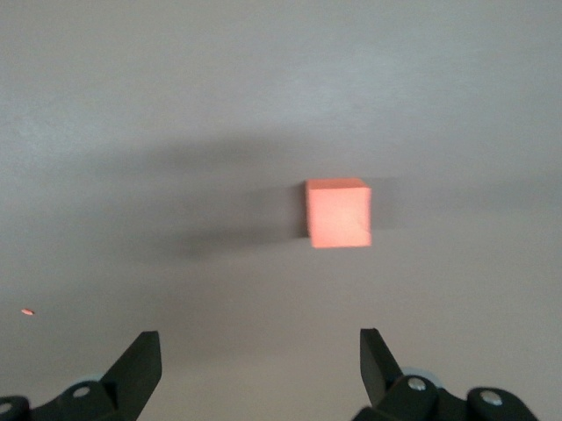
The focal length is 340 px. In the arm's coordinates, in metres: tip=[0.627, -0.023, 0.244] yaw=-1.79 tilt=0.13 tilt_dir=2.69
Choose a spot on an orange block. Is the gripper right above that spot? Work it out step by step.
Orange block: at (339, 214)
Where the gripper would land: (278, 210)
Gap right in the picture ≈ 0.065 m
Gap up in the picture ≈ 0.009 m
Picture right, in the arm's axes = (cos(yaw), sin(yaw)) = (cos(-1.79), sin(-1.79)) = (-0.217, -0.976)
Picture up, in the arm's axes = (-sin(yaw), cos(yaw)) = (0.976, -0.217)
Move = gap right · picture right + gap up · picture up = 0.065 · (-0.217, -0.976) + 0.009 · (0.976, -0.217) = (-0.005, -0.065) m
Target = tip + move = (0.627, -0.023) + (-0.005, -0.065) = (0.622, -0.088) m
Distance to move = √((-0.005)² + (-0.065)²) = 0.065 m
Lined up (within 0.02 m)? 0.065 ≥ 0.02, so no
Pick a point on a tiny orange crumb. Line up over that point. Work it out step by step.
Tiny orange crumb: at (27, 311)
Where the gripper would land: (278, 210)
Gap right in the picture ≈ -0.341 m
Gap up in the picture ≈ -0.137 m
Picture right, in the arm's axes = (cos(yaw), sin(yaw)) = (cos(-1.79), sin(-1.79)) = (-0.217, -0.976)
Picture up, in the arm's axes = (-sin(yaw), cos(yaw)) = (0.976, -0.217)
Move = gap right · picture right + gap up · picture up = -0.341 · (-0.217, -0.976) + (-0.137) · (0.976, -0.217) = (-0.060, 0.363) m
Target = tip + move = (0.627, -0.023) + (-0.060, 0.363) = (0.567, 0.340) m
Distance to move = √((-0.060)² + 0.363²) = 0.368 m
Lined up before moving (within 0.02 m)? 0.368 ≥ 0.02, so no
